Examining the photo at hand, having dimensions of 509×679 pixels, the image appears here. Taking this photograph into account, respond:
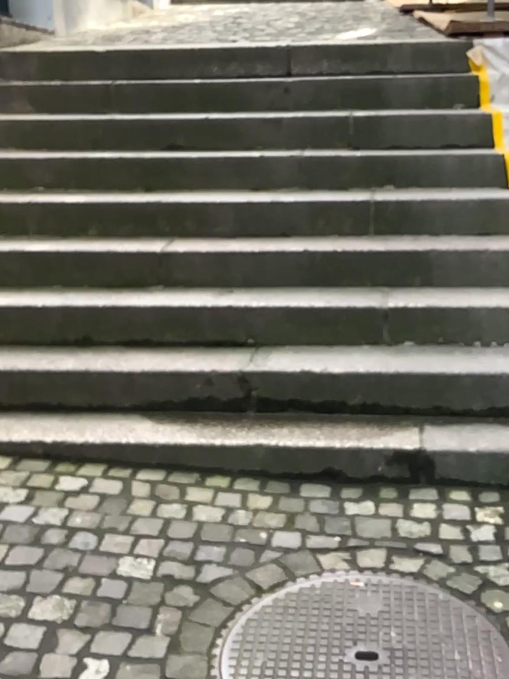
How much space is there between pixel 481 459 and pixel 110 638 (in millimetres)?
1346

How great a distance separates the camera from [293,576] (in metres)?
2.61

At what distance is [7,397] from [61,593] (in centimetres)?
115

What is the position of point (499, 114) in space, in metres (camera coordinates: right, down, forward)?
(1.18, -1.08, 4.56)

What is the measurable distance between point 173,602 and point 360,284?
171 centimetres

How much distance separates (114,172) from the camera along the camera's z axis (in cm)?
455

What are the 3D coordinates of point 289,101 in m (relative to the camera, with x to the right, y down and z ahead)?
(0.18, -1.23, 4.90)

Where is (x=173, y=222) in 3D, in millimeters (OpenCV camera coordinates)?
(-359, -518, 4245)

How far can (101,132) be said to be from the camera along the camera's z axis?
4.79 m

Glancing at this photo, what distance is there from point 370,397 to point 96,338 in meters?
1.08

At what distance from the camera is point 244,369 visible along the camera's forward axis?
3.44m

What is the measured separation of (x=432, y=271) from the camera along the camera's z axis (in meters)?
3.83

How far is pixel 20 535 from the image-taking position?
8.97ft

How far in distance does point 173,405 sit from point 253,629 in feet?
3.79

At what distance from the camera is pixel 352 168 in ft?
14.7

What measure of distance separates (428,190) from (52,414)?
1.97m

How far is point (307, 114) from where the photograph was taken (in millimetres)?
4803

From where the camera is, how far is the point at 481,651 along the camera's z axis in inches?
89.5
